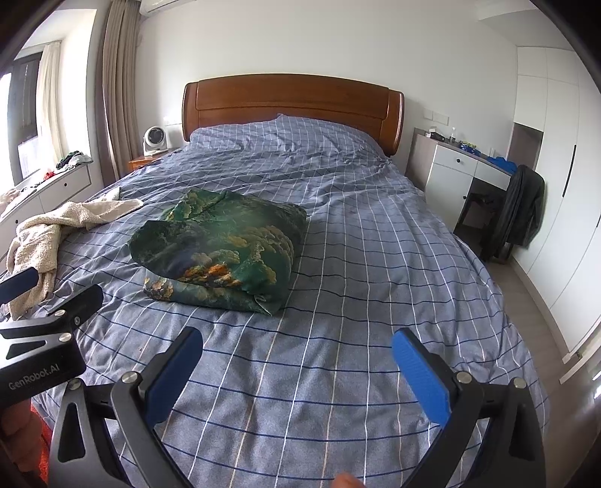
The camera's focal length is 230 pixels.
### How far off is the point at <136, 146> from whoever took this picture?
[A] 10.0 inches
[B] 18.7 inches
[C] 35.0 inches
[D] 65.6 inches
[D]

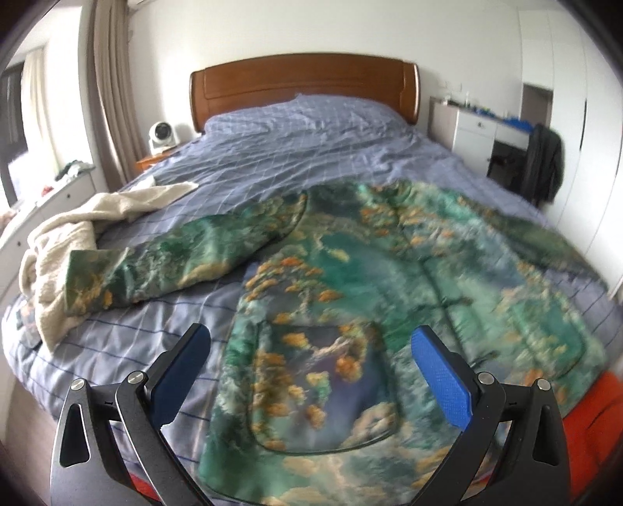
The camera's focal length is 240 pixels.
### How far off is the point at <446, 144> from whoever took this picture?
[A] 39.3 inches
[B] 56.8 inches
[B]

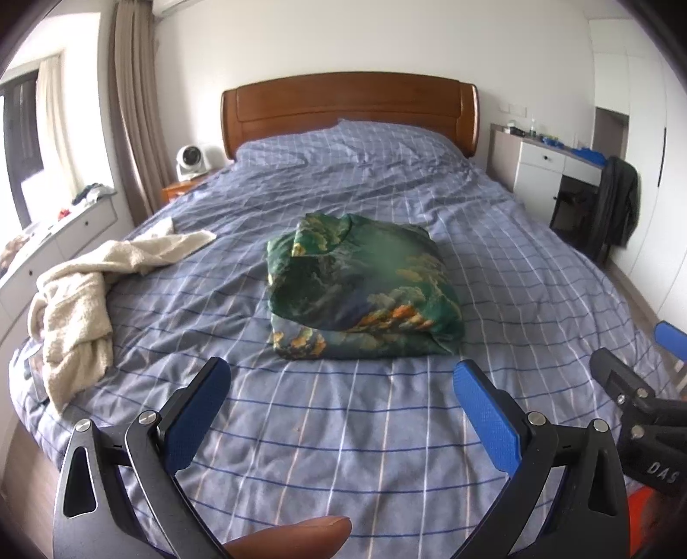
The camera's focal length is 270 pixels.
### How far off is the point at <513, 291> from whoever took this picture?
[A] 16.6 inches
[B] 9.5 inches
[A]

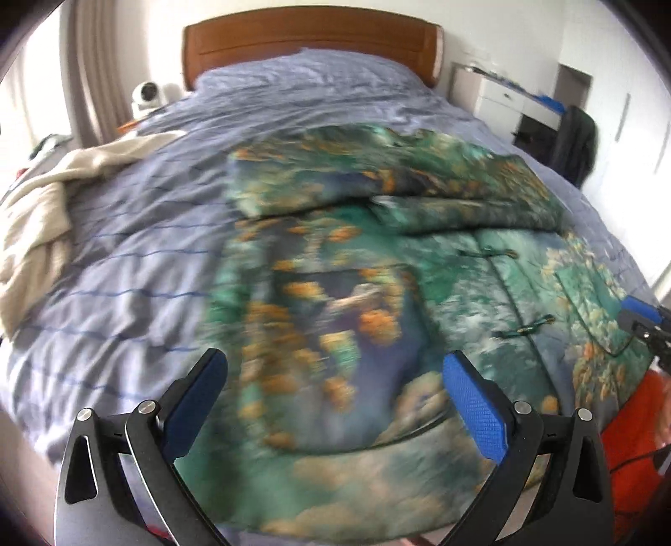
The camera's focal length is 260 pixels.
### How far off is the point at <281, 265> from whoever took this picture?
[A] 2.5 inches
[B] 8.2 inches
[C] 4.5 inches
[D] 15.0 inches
[B]

